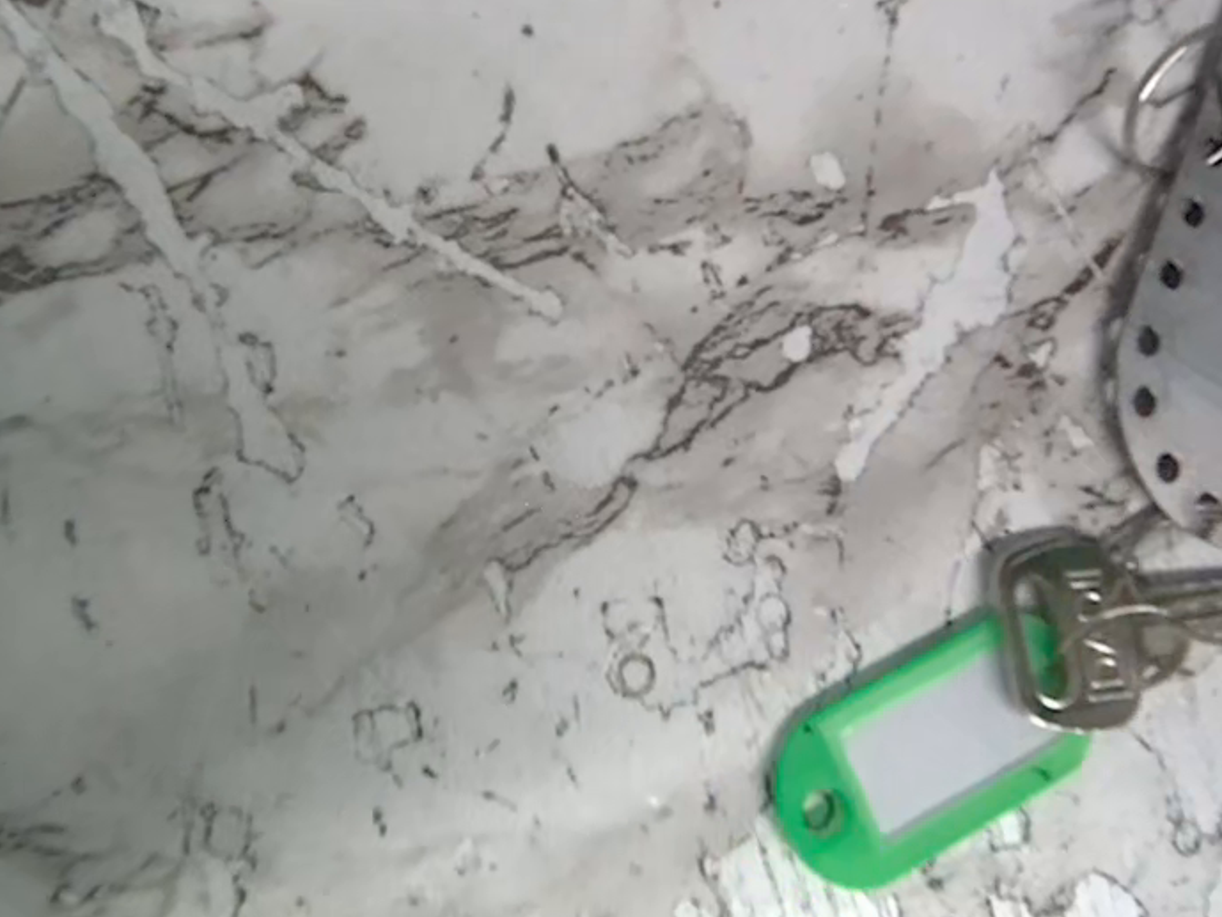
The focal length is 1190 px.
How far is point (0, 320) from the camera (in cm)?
14.5
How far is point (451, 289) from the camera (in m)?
0.157
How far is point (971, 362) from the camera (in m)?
0.172
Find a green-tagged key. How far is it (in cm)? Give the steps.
Pixel: (912, 754)
Opposite edges: (786, 834), (1016, 694)
Span in the image = sqrt((1016 - 786)^2 + (834 - 694)^2) = 269 px
Physical span: about 3.8 cm
Depth = focal length * physical span / span in the image = 1190 * 3.8 / 269 = 16.8 cm
